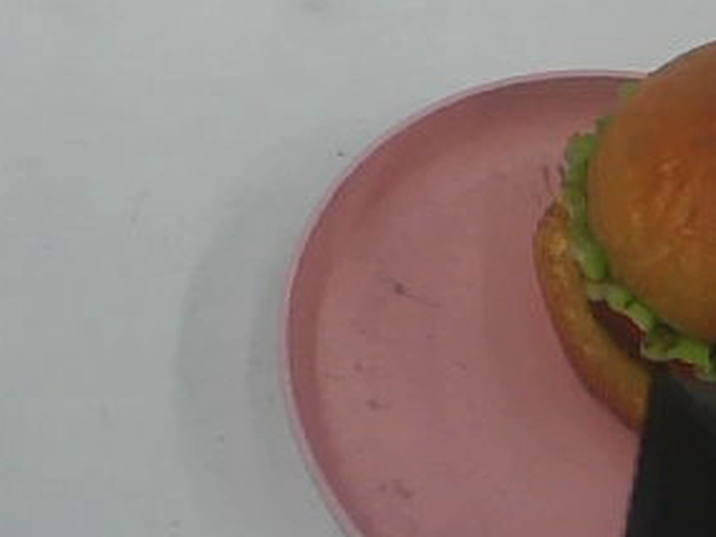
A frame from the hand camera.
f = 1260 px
[request] Work out how far the pink plate located at (442, 376) is from the point at (427, 293). Give it in centimeters.
[reply] 3.0 centimetres.
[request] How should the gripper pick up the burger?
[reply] Grip gently from the sides, without squeezing hard.
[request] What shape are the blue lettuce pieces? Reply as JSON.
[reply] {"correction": "the lettuce is green, not blue", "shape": "ruffled"}
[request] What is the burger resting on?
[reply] The burger is on the pink plate.
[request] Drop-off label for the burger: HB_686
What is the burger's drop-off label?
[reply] The burger's drop-off label is HB_686.
